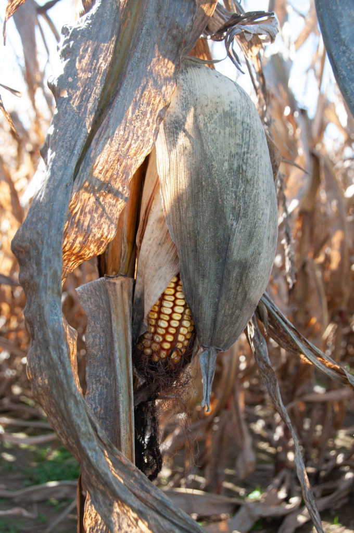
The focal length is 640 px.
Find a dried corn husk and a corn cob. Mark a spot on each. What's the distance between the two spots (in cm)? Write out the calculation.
Dried corn husk: pixel (217, 205), depth ~ 37.3 cm
Corn cob: pixel (167, 326), depth ~ 39.7 cm
Difference across the image ~ 7.8 cm
Depth difference = 39.7 - 37.3 = 2.4 cm
Distance = sqrt(difference across the image**2 + depth difference**2) = sqrt(7.8**2 + 2.4**2) = 8.2 cm
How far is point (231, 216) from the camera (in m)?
0.375
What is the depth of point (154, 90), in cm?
36.1
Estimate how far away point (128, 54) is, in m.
0.368
